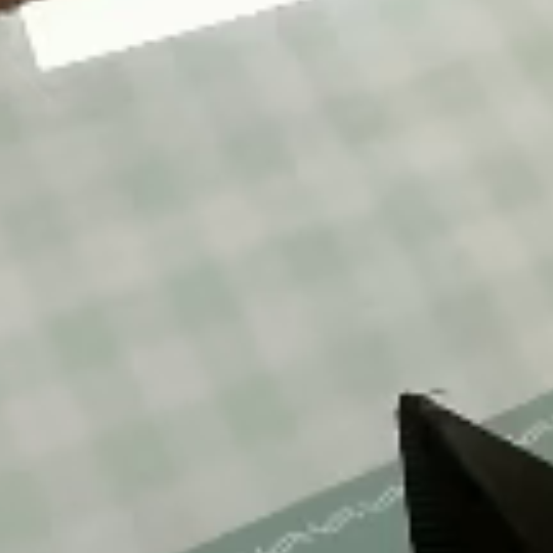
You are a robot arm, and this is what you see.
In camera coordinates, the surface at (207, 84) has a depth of 81.2 centimeters.
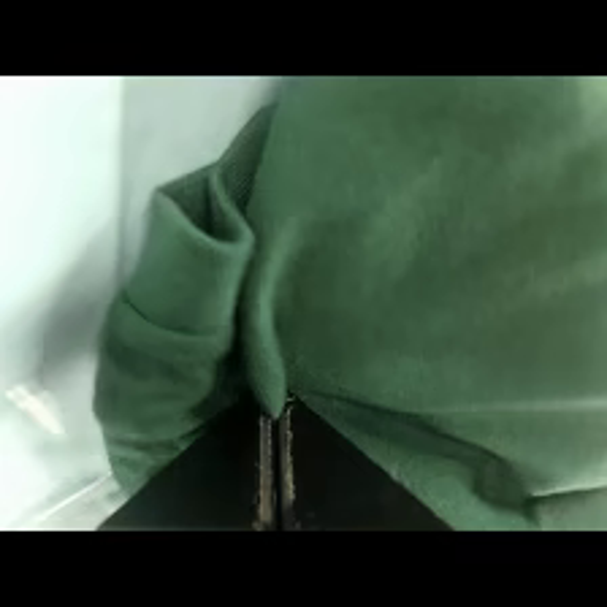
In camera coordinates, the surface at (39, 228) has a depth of 12.7 centimeters.
